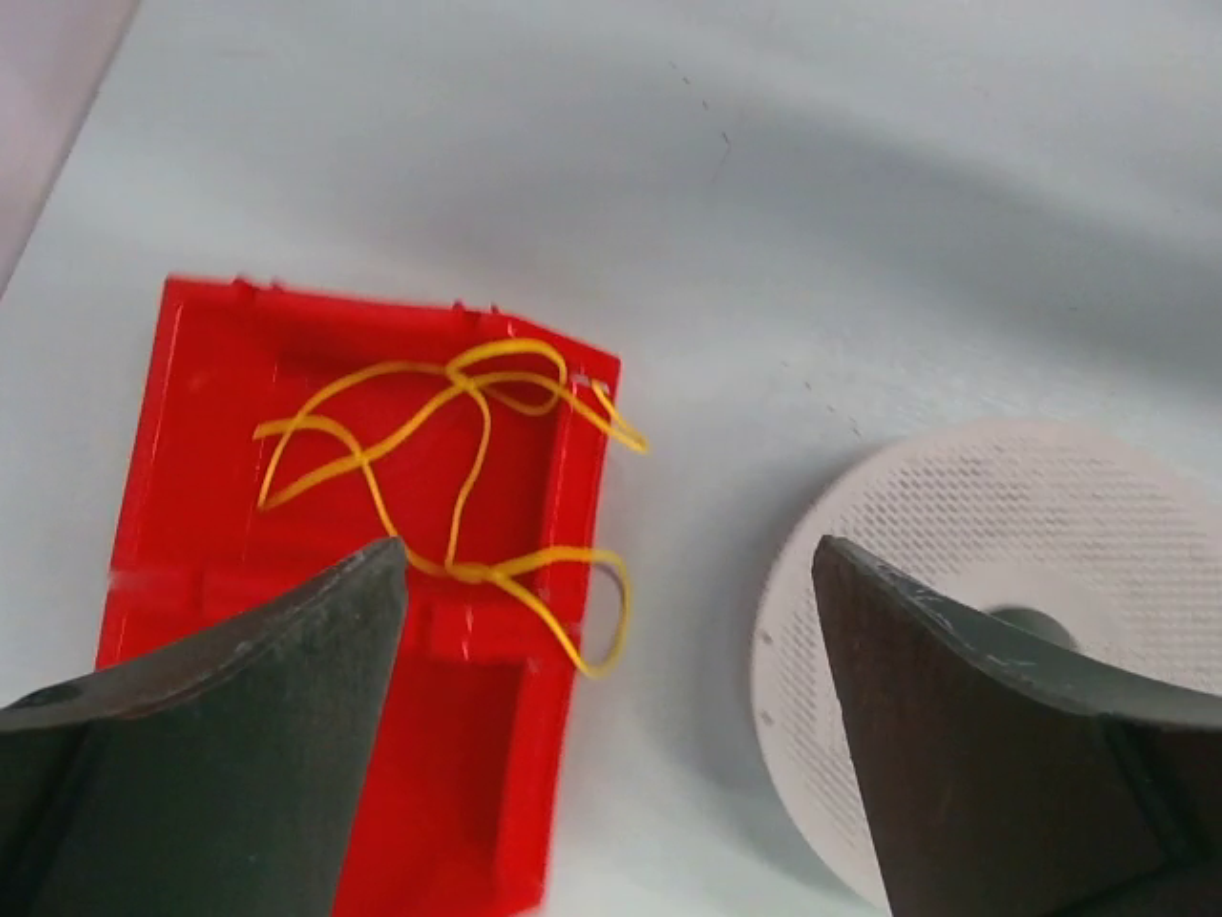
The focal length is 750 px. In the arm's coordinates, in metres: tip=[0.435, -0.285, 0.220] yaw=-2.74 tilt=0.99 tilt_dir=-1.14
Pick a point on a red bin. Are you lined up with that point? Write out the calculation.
Red bin: pixel (210, 411)
Going straight down, the gripper lands at: (636, 547)
Error right in the picture ≈ -0.178 m
Error up in the picture ≈ 0.059 m
Picture right, in the arm's axes = (cos(yaw), sin(yaw)) = (cos(-2.74), sin(-2.74)) = (-0.920, -0.391)
Picture up, in the arm's axes = (-sin(yaw), cos(yaw)) = (0.391, -0.920)
Move = error right × picture right + error up × picture up = -0.178 × (-0.920, -0.391) + 0.059 × (0.391, -0.920) = (0.187, 0.015) m
Target = tip + move = (0.435, -0.285) + (0.187, 0.015) = (0.622, -0.270) m
Distance to move = √(0.187² + 0.015²) = 0.188 m
Lined up (within 0.02 m)? 0.188 ≥ 0.02, so no
